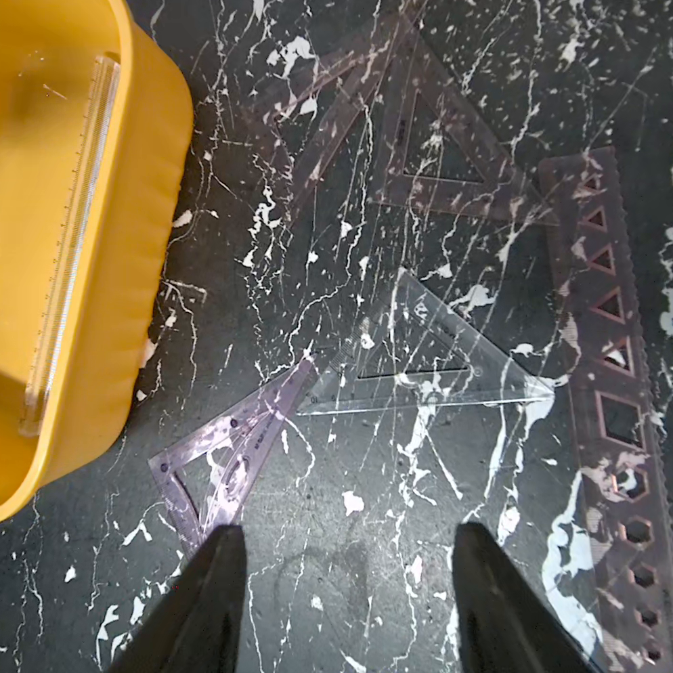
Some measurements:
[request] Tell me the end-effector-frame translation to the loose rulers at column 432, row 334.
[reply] In gripper coordinates, the offset from the fingertips to the loose rulers at column 432, row 334 is 3.8 cm right, 2.9 cm down and 12.5 cm forward.
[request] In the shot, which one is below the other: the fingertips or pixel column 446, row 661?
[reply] In the shot, pixel column 446, row 661 is below the fingertips.
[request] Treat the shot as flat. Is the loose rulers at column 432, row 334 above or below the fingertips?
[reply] The loose rulers at column 432, row 334 appears above the fingertips in the shot.
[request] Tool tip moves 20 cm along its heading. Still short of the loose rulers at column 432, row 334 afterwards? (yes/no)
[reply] No
